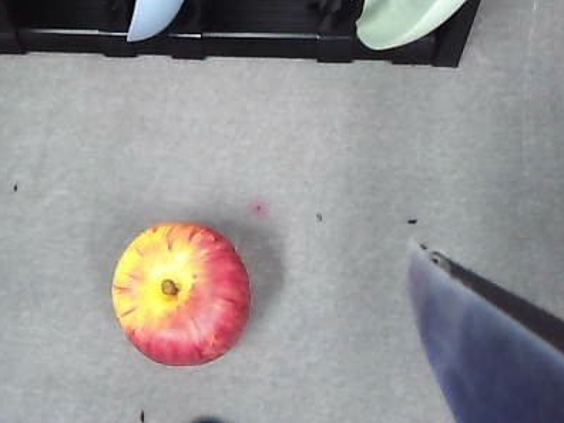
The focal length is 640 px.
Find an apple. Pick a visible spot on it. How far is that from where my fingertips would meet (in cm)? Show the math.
Where the fingertips would meet: pixel (200, 257), depth ≈ 13.4 cm
Apple: pixel (181, 281), depth ≈ 31.6 cm
Forward = object depth - fingertip depth = 31.6 - 13.4 = 18.2 cm
Right of the fingertips ≈ -0.9 cm
Down from the fingertips ≈ 4.7 cm
Distance = √(forward² + right² + down²) = √(18.2² + (-0.9)² + 4.7²) = 18.8 cm
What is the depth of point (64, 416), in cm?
35.2
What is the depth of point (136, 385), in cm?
35.4
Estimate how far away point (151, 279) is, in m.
0.32
